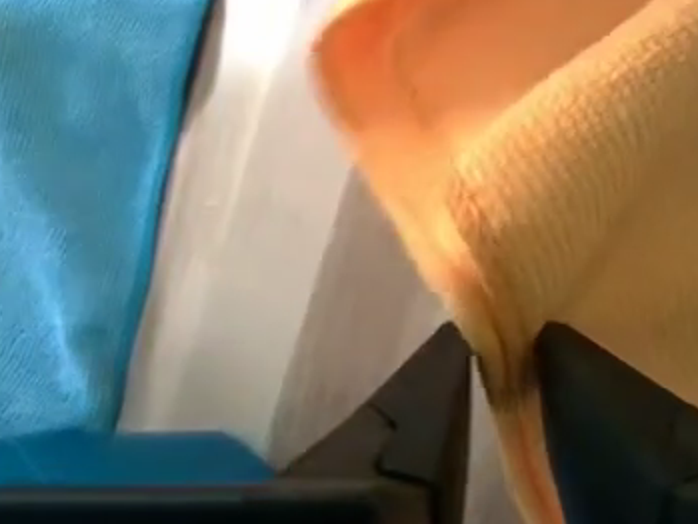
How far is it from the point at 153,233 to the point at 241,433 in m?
0.082

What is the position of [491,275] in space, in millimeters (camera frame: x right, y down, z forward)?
(24, 2, 109)

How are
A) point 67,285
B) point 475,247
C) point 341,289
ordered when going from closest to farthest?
point 475,247 → point 341,289 → point 67,285

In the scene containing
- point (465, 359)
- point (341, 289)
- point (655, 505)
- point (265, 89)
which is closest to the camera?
point (655, 505)

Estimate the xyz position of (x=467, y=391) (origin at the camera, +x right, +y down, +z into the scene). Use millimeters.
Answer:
(15, 16, 80)

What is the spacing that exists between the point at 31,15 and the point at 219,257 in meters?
0.114

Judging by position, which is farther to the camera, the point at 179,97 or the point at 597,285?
the point at 179,97

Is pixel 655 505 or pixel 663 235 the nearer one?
pixel 655 505

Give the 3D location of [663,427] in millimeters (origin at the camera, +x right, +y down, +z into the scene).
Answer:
(34, 18, 65)

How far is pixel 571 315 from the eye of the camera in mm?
118

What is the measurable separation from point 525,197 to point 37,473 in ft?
0.475

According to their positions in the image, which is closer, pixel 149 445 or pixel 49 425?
pixel 149 445

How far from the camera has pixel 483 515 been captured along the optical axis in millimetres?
163

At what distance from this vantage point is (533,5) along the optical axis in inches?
5.88

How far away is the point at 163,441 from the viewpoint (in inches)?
8.24

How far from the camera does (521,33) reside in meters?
0.150

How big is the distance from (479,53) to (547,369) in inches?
3.55

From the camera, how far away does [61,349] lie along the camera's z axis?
0.255m

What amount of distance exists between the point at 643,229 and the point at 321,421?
0.114 meters

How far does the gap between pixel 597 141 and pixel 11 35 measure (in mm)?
222

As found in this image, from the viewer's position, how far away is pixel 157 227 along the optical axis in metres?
0.251

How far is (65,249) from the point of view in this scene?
0.252 meters

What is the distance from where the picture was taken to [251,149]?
223mm
